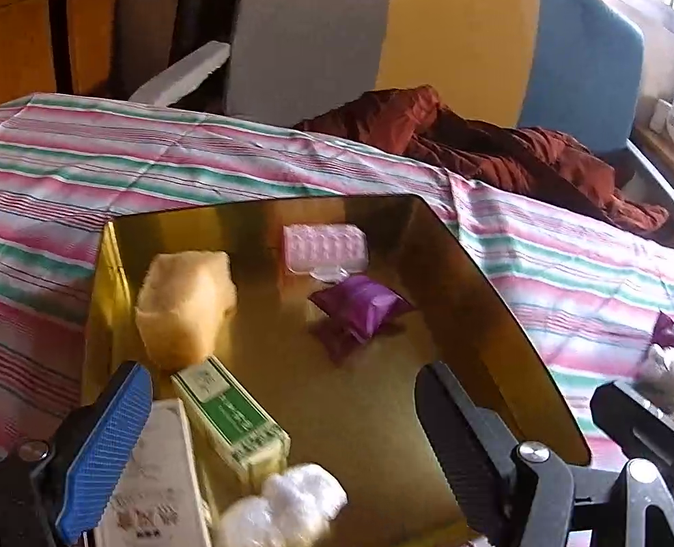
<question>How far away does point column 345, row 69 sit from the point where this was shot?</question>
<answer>about 94.4 cm</answer>
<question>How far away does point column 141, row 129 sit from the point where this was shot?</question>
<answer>about 50.8 cm</answer>
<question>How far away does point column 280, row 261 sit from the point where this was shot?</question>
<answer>about 34.6 cm</answer>
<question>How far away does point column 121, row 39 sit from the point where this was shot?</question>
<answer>about 114.2 cm</answer>
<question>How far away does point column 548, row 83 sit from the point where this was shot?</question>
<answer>about 90.4 cm</answer>
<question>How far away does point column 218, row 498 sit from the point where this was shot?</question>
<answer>about 21.0 cm</answer>
